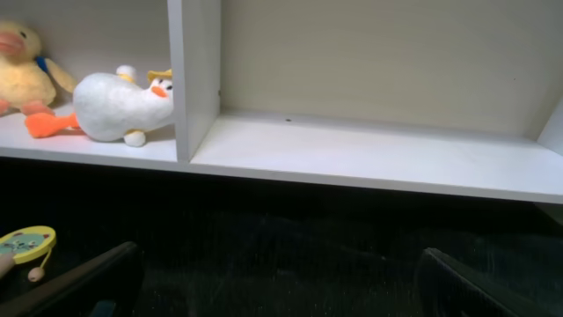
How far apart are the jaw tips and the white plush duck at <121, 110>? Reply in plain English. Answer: Right now, the white plush duck at <121, 110> is 27.5 centimetres from the gripper tips.
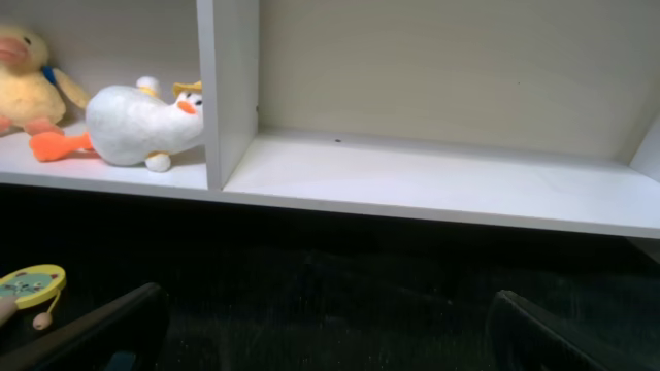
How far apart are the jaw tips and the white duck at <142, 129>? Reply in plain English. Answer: Right now, the white duck at <142, 129> is 27.5 centimetres from the gripper tips.
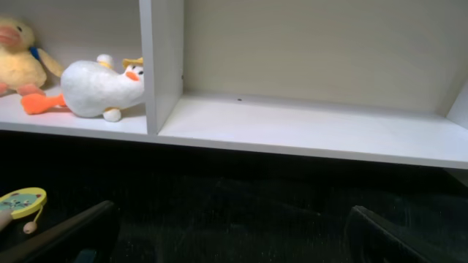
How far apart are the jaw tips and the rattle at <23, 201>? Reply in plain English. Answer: Right now, the rattle at <23, 201> is 31.5 centimetres from the gripper tips.
